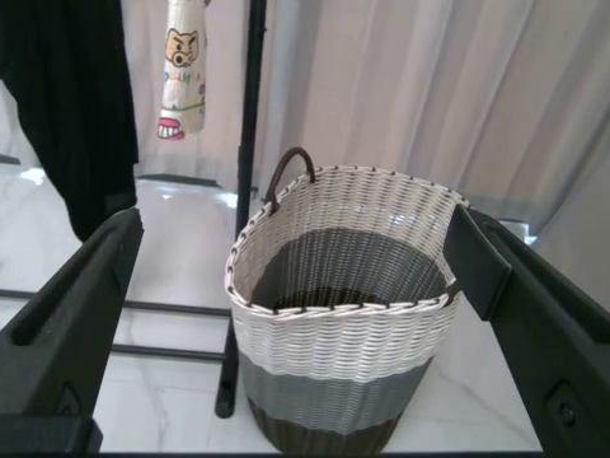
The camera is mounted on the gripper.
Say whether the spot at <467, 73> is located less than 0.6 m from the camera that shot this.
nope
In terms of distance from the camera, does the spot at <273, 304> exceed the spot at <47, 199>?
nope
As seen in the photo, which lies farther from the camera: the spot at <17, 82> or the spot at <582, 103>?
spot at <582, 103>
